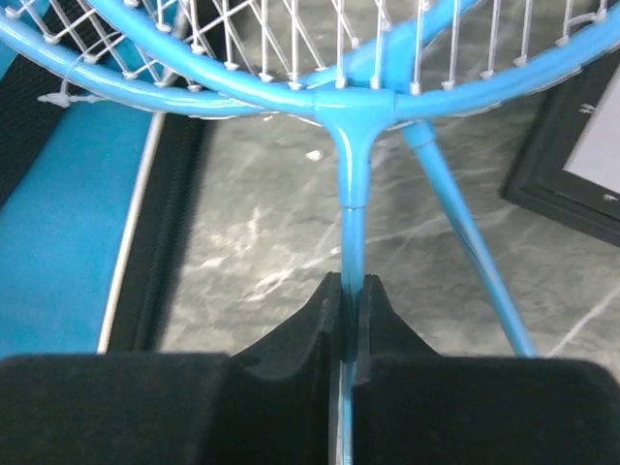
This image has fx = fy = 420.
- Is the black webbing strap positioned less than 0.2 m from the arm's fingertips? (yes/no)
- Yes
